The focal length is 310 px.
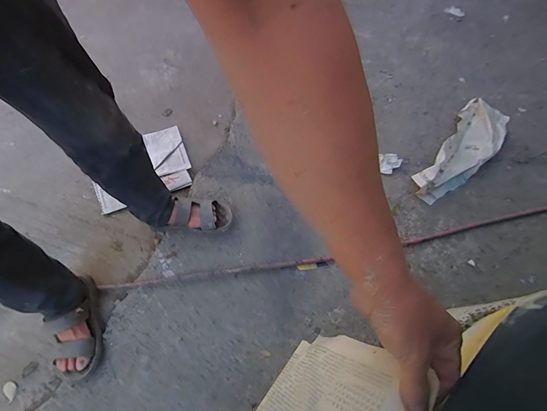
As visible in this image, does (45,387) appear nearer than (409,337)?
No

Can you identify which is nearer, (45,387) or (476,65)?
(45,387)

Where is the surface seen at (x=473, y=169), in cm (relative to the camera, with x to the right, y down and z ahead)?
(62.3, -11.2, 96.5)

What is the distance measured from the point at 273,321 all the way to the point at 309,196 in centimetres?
59.4

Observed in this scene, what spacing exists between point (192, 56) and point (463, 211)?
114.4 cm

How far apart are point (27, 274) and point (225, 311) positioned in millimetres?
417

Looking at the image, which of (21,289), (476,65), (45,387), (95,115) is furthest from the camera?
(476,65)

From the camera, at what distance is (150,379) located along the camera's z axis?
689 millimetres

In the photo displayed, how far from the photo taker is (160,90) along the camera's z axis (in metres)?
1.152

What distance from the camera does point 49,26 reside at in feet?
1.362

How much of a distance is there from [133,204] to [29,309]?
298 millimetres

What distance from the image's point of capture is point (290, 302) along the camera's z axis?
77.8cm

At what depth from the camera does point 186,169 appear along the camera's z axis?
983 mm

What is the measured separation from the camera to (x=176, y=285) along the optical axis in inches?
31.19

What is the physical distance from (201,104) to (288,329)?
0.833m

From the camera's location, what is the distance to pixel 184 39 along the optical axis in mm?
1293

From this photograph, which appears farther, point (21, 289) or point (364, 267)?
point (21, 289)

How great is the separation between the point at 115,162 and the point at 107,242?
13.60 inches

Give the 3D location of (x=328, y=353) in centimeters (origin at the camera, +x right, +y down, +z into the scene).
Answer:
(6.3, 16.8, 35.3)

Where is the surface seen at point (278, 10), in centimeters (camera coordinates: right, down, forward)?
(0.3, -11.0, 17.5)

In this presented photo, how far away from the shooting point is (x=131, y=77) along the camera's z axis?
3.808 feet

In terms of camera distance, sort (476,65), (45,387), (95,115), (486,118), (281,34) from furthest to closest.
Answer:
(476,65) → (486,118) → (45,387) → (95,115) → (281,34)

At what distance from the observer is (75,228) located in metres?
0.876
